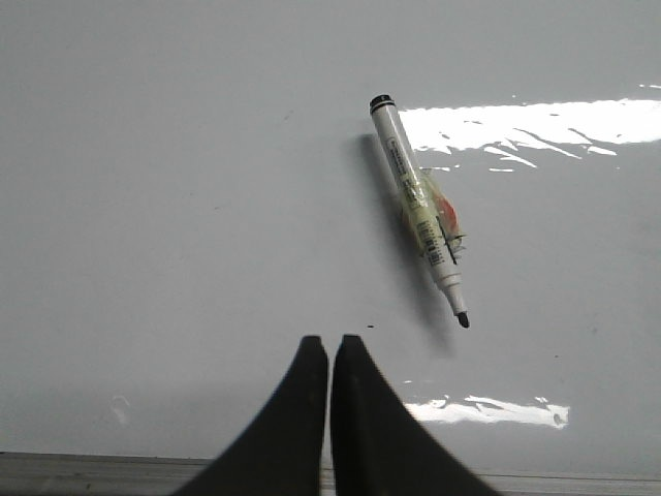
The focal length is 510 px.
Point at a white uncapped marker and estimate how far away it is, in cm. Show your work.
Position in the image: (419, 213)
Edges: (375, 98), (468, 326)
Size in the image = sqrt((468 - 375)**2 + (326 - 98)**2) = 246 px
True size ~ 13.3 cm
Distance = focal length * true size / size in the image = 510 * 13.3 / 246 = 27.6 cm
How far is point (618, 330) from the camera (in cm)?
27.2
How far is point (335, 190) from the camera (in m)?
0.298
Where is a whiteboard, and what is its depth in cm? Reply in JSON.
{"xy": [155, 206], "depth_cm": 29.5}
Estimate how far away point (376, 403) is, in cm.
8.4
